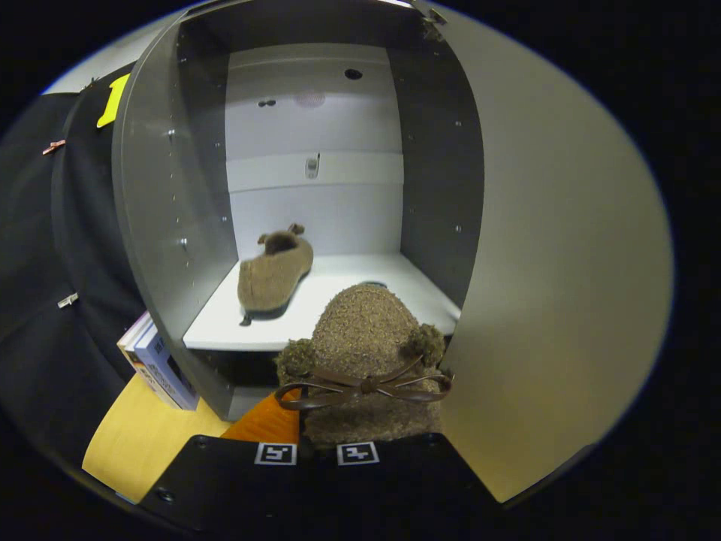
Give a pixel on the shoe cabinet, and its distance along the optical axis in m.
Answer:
(171,195), 0.210 m

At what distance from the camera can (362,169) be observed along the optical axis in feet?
1.450

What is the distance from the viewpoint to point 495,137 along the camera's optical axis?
0.174 m

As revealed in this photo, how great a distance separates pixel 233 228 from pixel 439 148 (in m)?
0.412

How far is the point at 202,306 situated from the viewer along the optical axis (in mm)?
275

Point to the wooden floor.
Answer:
(141, 439)

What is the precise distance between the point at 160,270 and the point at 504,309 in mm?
339

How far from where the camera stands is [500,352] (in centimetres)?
20.8

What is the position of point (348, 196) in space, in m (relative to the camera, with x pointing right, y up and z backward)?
(-0.019, 0.166, -0.463)

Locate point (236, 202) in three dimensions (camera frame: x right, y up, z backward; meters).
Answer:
(-0.239, 0.158, -0.424)

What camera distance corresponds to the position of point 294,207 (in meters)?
0.455

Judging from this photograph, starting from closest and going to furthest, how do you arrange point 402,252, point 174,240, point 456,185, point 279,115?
point 174,240, point 456,185, point 279,115, point 402,252

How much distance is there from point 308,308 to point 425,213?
254 millimetres

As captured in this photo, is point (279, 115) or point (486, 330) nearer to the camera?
point (486, 330)

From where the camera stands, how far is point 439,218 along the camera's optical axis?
34.5 centimetres

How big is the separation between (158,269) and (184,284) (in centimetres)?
5.7

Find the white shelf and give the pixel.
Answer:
[382,270]

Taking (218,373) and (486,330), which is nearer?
(486,330)

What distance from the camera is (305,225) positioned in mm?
475

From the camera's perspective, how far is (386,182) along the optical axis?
46.1cm
